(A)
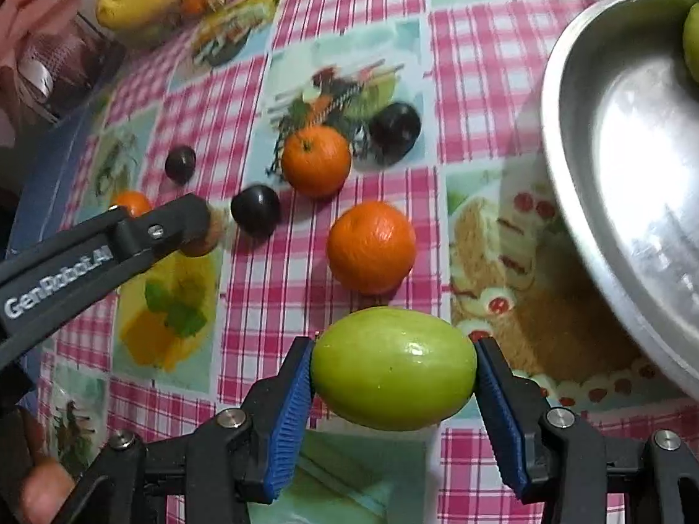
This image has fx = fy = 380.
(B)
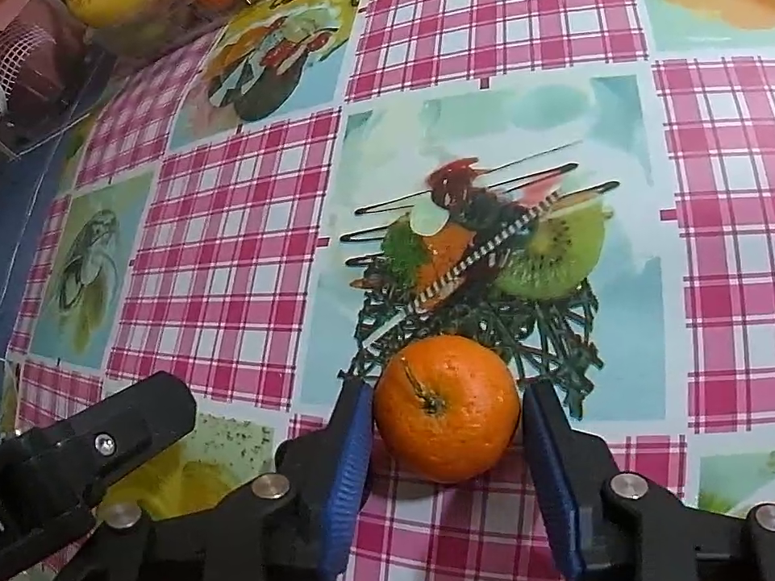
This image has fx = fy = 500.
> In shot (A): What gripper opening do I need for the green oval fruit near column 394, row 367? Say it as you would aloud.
five centimetres
